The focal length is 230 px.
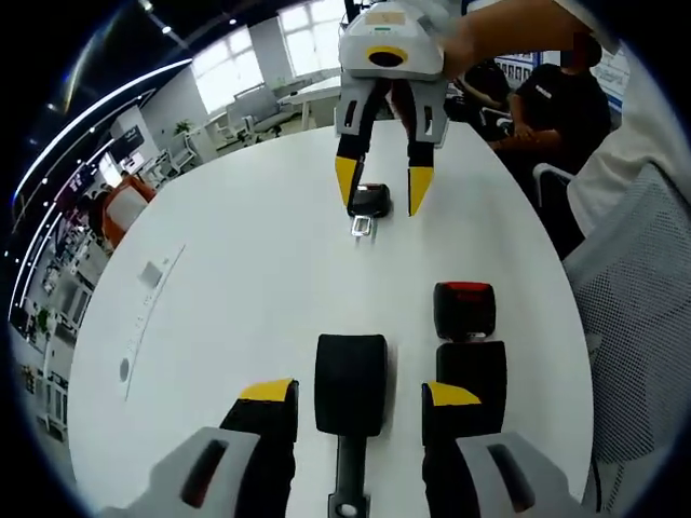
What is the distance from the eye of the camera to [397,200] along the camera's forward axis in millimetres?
288

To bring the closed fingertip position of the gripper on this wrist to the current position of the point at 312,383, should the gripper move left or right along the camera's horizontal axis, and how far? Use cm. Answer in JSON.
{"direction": "left", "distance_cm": 3.9}

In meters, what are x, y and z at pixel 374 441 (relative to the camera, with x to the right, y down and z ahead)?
(0.013, 0.122, 0.134)

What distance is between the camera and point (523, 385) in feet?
0.44

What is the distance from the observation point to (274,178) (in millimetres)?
389

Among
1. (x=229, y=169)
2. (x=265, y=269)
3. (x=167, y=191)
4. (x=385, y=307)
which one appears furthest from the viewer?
(x=167, y=191)

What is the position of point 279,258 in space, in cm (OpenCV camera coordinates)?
(-9.1, -1.9, 25.8)

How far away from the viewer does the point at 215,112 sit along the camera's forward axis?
302.8 centimetres

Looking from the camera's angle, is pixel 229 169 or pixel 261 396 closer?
pixel 261 396

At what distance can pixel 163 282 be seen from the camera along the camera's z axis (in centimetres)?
27.9

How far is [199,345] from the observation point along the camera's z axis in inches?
7.94

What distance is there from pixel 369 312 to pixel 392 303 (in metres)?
0.02

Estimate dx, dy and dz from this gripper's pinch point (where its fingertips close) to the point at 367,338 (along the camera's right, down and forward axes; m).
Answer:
(0.004, -0.014, 0.039)

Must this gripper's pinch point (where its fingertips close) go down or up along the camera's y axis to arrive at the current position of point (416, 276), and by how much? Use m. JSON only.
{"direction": "up", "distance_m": 0.057}

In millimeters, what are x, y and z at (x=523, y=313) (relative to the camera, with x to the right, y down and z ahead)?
(156, 36, 171)

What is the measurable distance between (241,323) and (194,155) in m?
3.81

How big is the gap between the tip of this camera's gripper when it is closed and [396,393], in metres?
0.06

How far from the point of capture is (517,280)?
0.629 feet

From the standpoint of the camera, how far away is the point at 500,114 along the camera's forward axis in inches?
41.78

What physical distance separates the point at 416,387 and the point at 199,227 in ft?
1.41

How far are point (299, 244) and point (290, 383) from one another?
0.19 m

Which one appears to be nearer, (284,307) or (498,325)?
(498,325)

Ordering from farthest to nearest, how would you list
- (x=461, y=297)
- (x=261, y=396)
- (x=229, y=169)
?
1. (x=229, y=169)
2. (x=461, y=297)
3. (x=261, y=396)

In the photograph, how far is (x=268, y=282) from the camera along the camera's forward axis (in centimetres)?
23.8

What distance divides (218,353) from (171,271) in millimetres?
212

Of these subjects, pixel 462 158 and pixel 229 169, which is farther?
pixel 229 169

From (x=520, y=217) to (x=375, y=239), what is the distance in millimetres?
202
